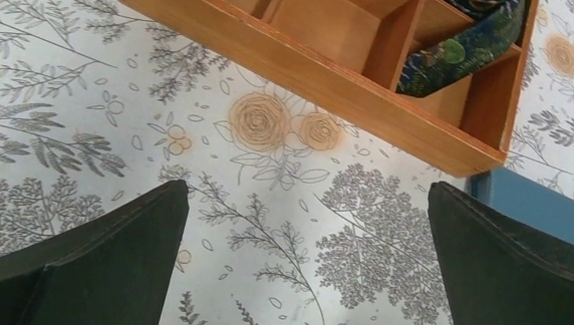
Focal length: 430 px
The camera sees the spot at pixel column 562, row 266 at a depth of 7.7 centimetres.
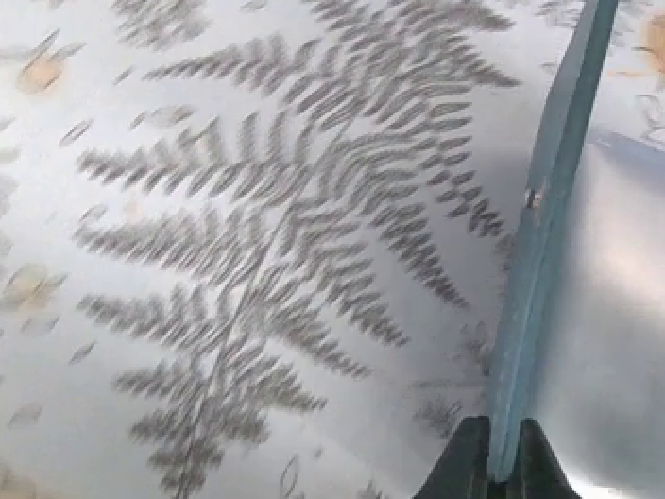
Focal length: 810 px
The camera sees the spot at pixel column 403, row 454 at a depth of 19.2 centimetres.
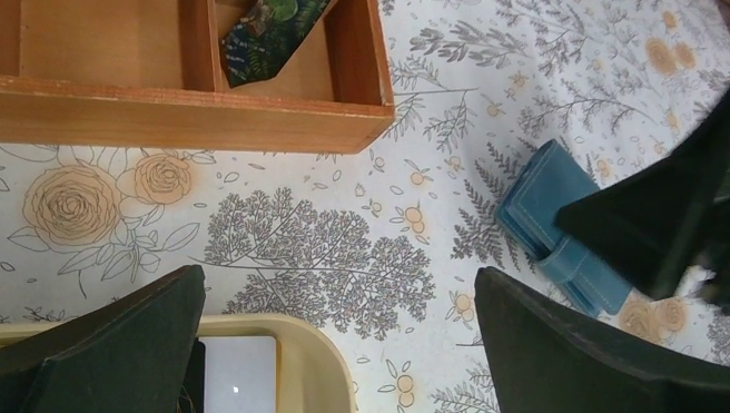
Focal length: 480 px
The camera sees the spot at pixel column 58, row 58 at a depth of 22.2 centimetres.
